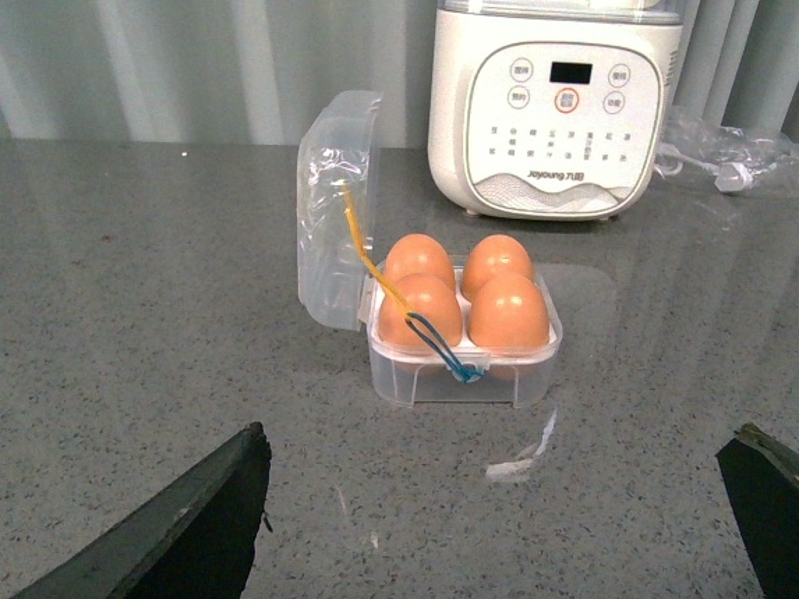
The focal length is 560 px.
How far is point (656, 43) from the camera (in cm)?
41.6
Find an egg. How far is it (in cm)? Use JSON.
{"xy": [497, 255], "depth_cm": 31.5}
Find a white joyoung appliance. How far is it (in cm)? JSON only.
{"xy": [552, 75], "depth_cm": 41.6}
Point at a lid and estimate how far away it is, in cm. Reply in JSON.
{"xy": [336, 155], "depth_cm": 22.2}
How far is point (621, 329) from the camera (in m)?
0.366
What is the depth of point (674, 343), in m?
0.355
